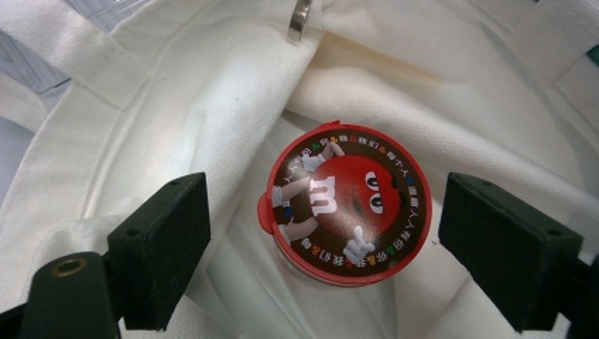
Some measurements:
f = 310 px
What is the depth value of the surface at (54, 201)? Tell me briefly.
Around 5.4 inches.
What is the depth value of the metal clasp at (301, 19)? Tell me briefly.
Around 6.7 inches.
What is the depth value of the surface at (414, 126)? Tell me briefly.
Around 5.9 inches.
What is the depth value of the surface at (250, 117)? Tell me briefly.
Around 6.0 inches.
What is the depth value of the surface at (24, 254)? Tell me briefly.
Around 5.1 inches.
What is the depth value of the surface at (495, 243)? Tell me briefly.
Around 2.9 inches.
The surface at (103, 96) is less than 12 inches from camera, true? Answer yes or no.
yes
